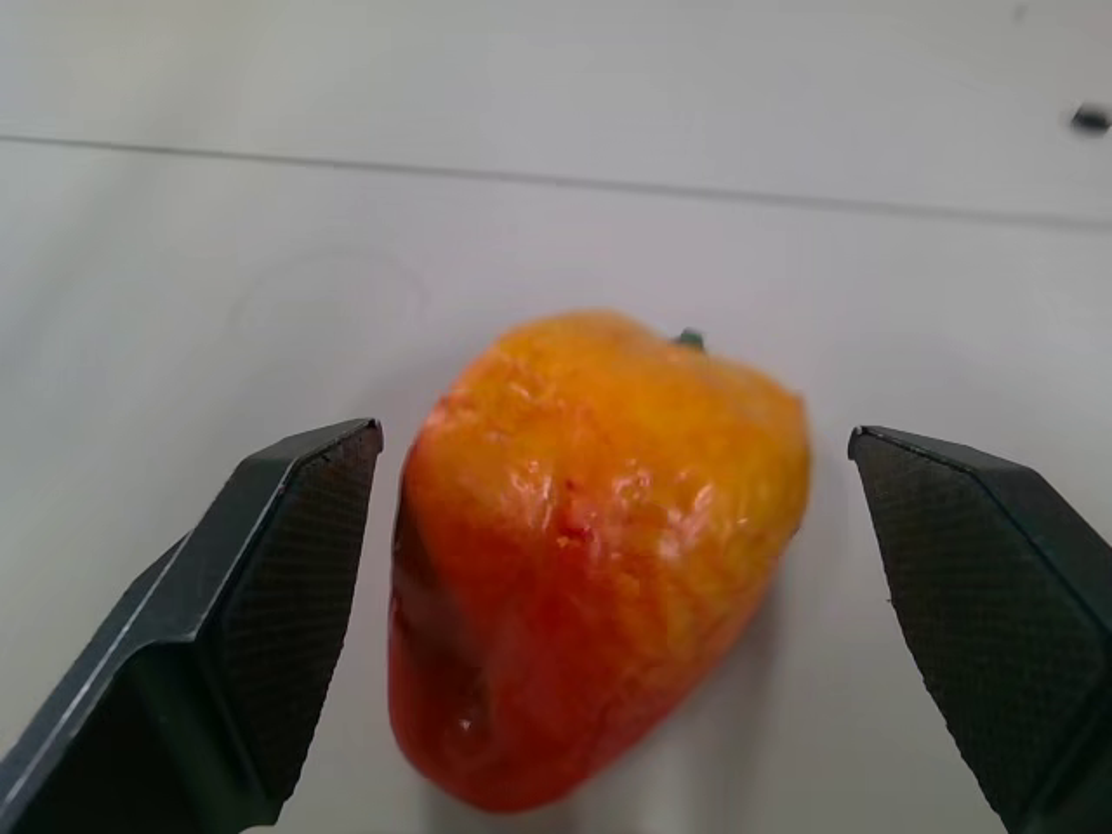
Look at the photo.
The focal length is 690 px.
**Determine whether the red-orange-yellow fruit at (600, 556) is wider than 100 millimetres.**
no

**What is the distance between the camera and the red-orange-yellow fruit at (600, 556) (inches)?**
3.1 inches

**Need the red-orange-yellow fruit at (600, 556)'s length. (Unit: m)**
0.068 metres

